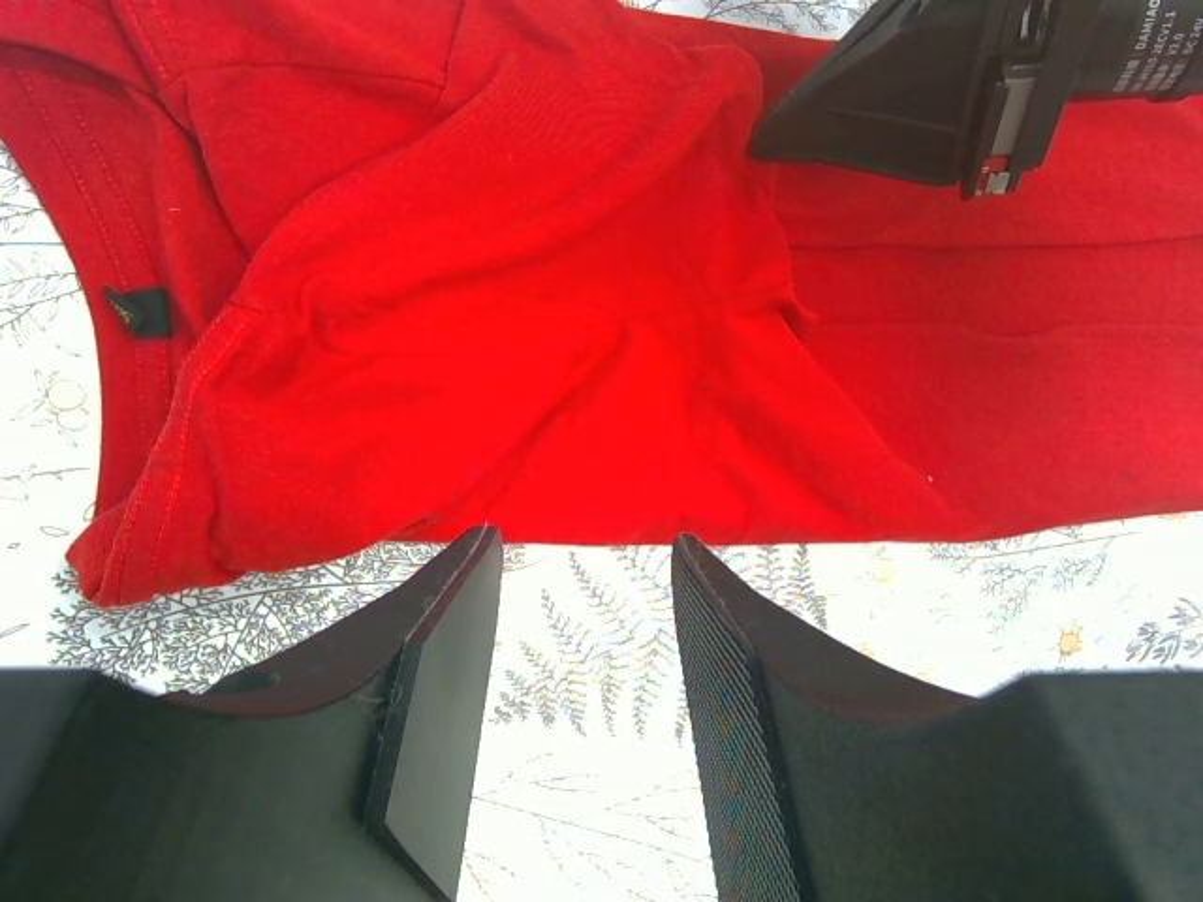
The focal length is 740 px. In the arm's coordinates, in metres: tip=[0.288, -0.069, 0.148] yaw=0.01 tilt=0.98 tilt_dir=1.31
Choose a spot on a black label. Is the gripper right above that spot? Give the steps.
Black label: pixel (143, 311)
Spot straight below the gripper: (450, 523)
Gap right in the image ~ -0.100 m
Gap up in the image ~ 0.068 m
Image right, in the arm's axes = (cos(yaw), sin(yaw)) = (cos(0.01), sin(0.01)) = (1.000, 0.010)
Image up, in the arm's axes = (-sin(yaw), cos(yaw)) = (-0.010, 1.000)
Move = gap right * image right + gap up * image up = -0.100 * (1.000, 0.010) + 0.068 * (-0.010, 1.000) = (-0.101, 0.067) m
Goal = tip + move = (0.288, -0.069) + (-0.101, 0.067) = (0.187, -0.002) m
Distance to move = sqrt((-0.101)**2 + 0.067**2) = 0.121 m
Lined up (within 0.02 m)? 0.121 >= 0.02, so no
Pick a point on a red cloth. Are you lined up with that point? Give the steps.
Red cloth: pixel (470, 245)
Spot straight below the gripper: (450, 523)
Gap right in the image ~ 0.001 m
Gap up in the image ~ 0.097 m
Image right, in the arm's axes = (cos(yaw), sin(yaw)) = (cos(0.01), sin(0.01)) = (1.000, 0.010)
Image up, in the arm's axes = (-sin(yaw), cos(yaw)) = (-0.010, 1.000)
Move = gap right * image right + gap up * image up = 0.001 * (1.000, 0.010) + 0.097 * (-0.010, 1.000) = (0.000, 0.097) m
Goal = tip + move = (0.288, -0.069) + (0.000, 0.097) = (0.288, 0.028) m
Distance to move = sqrt(0.000**2 + 0.097**2) = 0.097 m
Lined up (within 0.02 m)? 0.097 >= 0.02, so no
